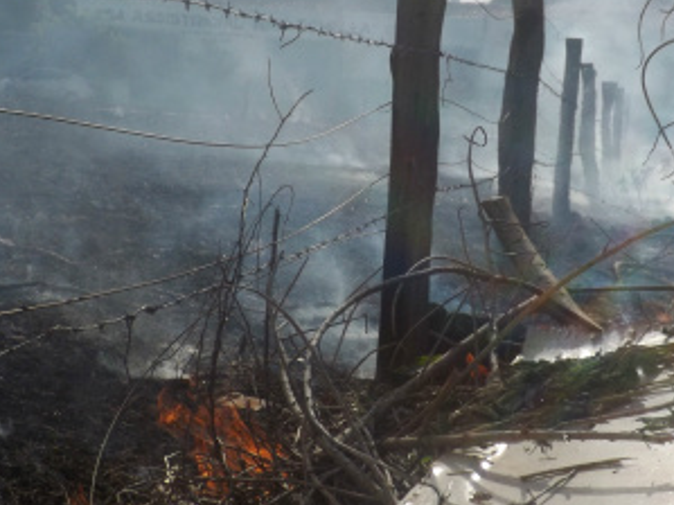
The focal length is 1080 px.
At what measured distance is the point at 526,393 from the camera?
12.4 feet

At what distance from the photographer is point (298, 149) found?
2819cm

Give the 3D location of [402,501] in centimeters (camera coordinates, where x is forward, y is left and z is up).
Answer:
(300, -18, -69)

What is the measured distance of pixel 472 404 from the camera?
3.72 m

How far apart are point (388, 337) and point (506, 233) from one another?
1.00 metres

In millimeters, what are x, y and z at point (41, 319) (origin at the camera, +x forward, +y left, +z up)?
(7902, 2194, -494)

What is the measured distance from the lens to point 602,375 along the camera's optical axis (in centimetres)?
374

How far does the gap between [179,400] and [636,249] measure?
8.97 metres

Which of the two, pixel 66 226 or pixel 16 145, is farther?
pixel 16 145

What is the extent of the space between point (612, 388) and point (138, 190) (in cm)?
1070

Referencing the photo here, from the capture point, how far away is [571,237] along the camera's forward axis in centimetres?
1383

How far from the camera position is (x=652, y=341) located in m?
4.21

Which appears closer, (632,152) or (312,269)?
(312,269)

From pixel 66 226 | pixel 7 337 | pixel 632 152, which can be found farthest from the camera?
pixel 632 152

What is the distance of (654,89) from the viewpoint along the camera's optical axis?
47.0m

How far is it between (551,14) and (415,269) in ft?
158

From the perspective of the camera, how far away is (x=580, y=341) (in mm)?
4747

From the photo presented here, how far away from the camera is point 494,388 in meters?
3.79

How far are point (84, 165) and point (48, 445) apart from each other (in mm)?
9045

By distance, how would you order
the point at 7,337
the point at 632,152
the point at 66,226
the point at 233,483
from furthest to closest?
the point at 632,152 → the point at 66,226 → the point at 7,337 → the point at 233,483

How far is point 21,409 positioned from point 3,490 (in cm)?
97

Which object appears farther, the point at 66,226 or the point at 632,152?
the point at 632,152

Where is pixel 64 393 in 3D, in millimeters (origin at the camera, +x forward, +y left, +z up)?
(6754, 1728, -893)
